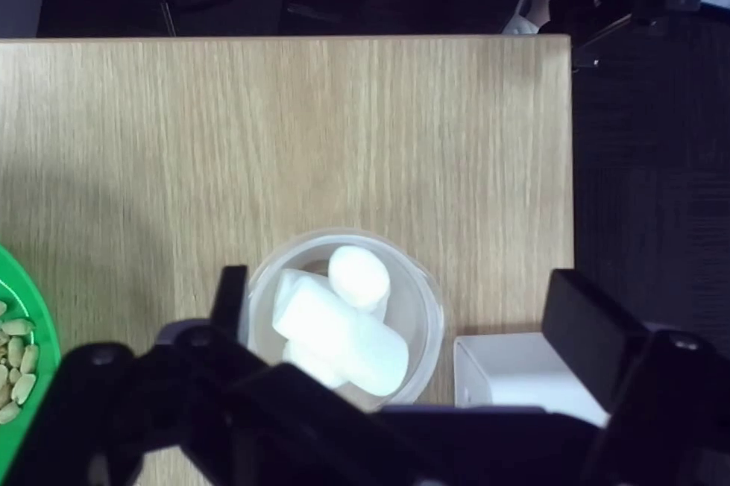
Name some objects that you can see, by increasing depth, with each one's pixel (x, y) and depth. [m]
white marshmallow: [361, 349], 0.244 m
white marshmallow: [288, 278], 0.252 m
clear plastic bowl: [414, 311], 0.253 m
white marshmallow: [356, 275], 0.255 m

